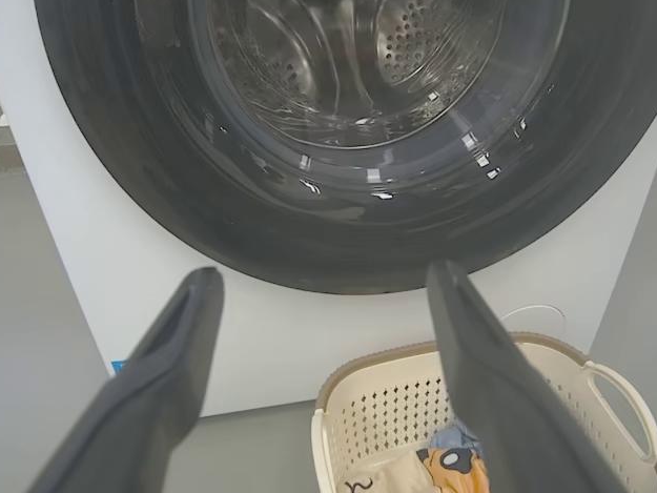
Q1. How far apart, point to point, are pixel (120,264) and pixel (642,176)? Give it in metres. Roughly is fine. Number only.
A1. 0.51

Q2. Is the camera closer to pixel (576,106) than to pixel (98,339)? (Y/N)
A2. Y.

Q3. In this picture, how far from the camera is pixel (573,89)? Give it in metres. Roughly is fine. Number only.
A3. 0.41

Q4. 1 m — is pixel (402,189) closer than that to the camera? (Y/N)
A4. Y.

Q5. Depth to pixel (120,264), please. Give it in metres. Roughly is fine. Number only.
A5. 0.47

Q6. Tell me how far into the scene pixel (315,287) sits, measured from the camera. Give it in metres. Roughly is fine. Number only.
A6. 0.48

